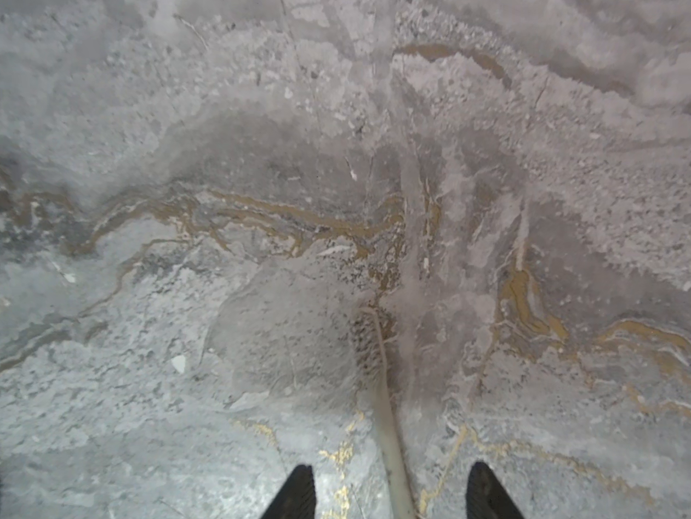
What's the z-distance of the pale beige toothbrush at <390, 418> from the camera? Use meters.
Around 0.130 m.
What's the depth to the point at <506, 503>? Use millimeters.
Around 74 mm.
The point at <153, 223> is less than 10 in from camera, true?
Yes.
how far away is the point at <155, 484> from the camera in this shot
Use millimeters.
Around 142 mm.
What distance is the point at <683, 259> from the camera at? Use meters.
Around 0.115 m.
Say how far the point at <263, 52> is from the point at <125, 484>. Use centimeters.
Around 15.2 cm.
